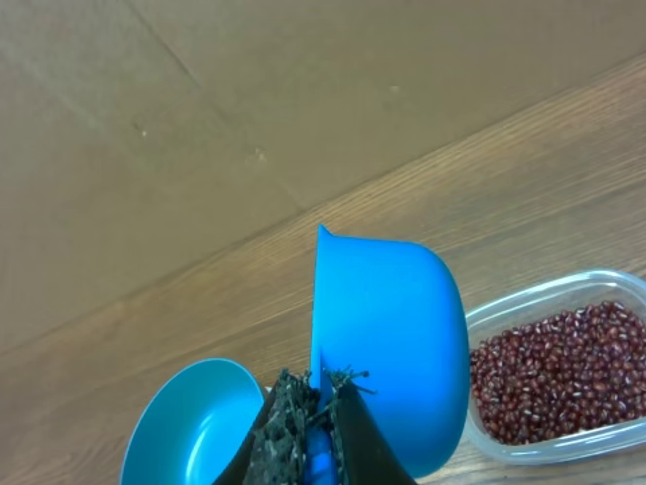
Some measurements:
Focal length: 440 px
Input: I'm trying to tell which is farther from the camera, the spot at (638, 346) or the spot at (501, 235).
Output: Of the two, the spot at (638, 346) and the spot at (501, 235), the farther is the spot at (501, 235).
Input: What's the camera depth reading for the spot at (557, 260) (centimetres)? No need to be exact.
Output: The camera depth at the spot at (557, 260) is 41 centimetres.
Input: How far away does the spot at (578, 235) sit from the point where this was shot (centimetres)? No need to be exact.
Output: The distance from the camera to the spot at (578, 235) is 42 centimetres.
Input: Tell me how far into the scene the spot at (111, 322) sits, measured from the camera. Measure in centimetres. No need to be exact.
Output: The distance from the camera to the spot at (111, 322) is 75 centimetres.
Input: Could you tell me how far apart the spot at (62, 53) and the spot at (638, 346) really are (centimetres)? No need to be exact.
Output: The vector from the spot at (62, 53) to the spot at (638, 346) has a length of 59 centimetres.
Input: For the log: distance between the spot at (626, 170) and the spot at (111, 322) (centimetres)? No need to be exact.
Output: The spot at (626, 170) and the spot at (111, 322) sit about 76 centimetres from each other.
